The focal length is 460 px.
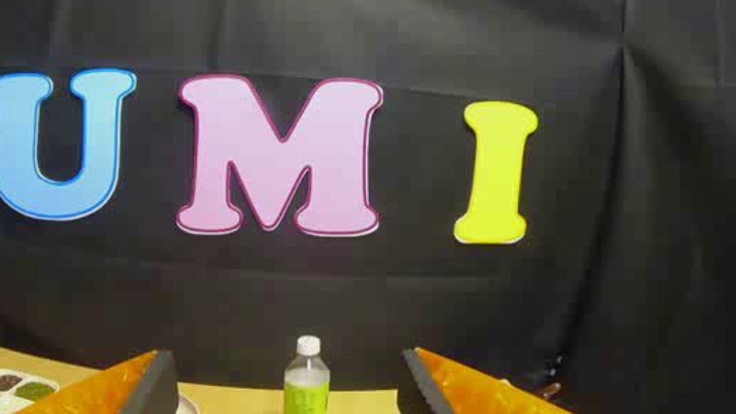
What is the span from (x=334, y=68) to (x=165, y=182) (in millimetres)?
378

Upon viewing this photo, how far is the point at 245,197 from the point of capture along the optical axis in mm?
774

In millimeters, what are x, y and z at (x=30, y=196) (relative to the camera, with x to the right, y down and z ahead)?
(-631, -12, 703)

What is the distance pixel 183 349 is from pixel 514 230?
2.261ft

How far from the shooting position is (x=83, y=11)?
2.233 feet

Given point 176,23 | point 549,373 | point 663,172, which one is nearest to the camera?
point 176,23

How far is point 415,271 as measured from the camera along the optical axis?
0.851m

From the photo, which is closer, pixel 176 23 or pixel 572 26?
pixel 176 23

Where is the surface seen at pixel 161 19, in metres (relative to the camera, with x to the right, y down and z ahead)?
(-0.366, -0.390, 0.710)

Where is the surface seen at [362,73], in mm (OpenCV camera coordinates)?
(-5, -269, 788)

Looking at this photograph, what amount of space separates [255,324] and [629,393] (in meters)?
0.804

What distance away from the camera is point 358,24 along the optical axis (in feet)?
2.548

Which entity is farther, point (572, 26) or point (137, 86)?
point (572, 26)

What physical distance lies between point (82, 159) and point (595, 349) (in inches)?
44.94

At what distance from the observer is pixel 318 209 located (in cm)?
79.8

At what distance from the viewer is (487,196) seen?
0.863 meters

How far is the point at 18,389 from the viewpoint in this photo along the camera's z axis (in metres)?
0.552

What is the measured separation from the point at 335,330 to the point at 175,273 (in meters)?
0.318

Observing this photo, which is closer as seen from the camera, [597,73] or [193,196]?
[193,196]

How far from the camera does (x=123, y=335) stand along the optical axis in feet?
2.519

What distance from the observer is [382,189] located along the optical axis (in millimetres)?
818

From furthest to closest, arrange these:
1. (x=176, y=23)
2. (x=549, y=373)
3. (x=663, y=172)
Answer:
1. (x=549, y=373)
2. (x=663, y=172)
3. (x=176, y=23)
